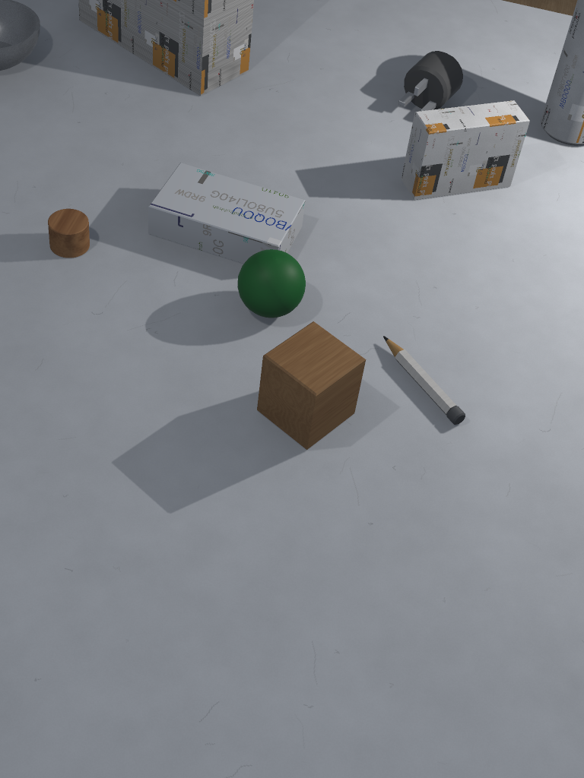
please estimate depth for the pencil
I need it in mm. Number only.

778

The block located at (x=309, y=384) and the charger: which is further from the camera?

charger

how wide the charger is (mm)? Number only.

51

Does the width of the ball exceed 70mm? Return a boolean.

False

